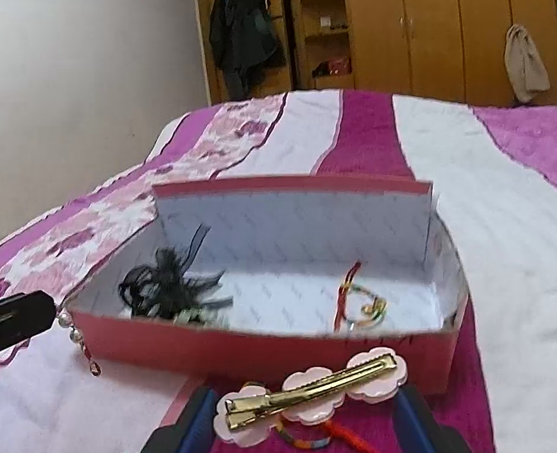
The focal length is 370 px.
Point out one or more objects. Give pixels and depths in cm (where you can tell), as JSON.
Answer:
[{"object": "red cord bracelet", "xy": [360, 304]}, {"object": "black feathery hairpiece", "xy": [170, 287], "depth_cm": 26.2}, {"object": "multicoloured cord bracelet", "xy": [339, 433]}, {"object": "hair clip", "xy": [312, 401], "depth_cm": 10.3}]

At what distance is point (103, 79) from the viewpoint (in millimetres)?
1980

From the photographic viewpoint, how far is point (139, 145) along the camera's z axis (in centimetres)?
235.7

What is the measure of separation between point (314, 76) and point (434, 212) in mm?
2814

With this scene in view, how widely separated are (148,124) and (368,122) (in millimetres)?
1856

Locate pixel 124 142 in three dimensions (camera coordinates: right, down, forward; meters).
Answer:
(-1.003, -0.584, 2.210)

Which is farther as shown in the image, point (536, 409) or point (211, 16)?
point (211, 16)

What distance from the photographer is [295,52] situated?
2850mm

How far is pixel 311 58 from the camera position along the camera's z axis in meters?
2.817

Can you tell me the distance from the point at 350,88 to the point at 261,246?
8.315ft

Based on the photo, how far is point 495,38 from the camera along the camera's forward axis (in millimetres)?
1996

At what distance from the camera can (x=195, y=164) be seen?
2.908 feet

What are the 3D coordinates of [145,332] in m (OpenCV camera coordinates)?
(-0.084, 0.062, 0.209)

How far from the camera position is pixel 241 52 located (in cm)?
277.7

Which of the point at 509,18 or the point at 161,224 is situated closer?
the point at 161,224

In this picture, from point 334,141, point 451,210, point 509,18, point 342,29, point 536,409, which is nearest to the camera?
point 536,409

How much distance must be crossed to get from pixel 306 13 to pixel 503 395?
319.2 centimetres

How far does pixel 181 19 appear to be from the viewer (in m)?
2.749
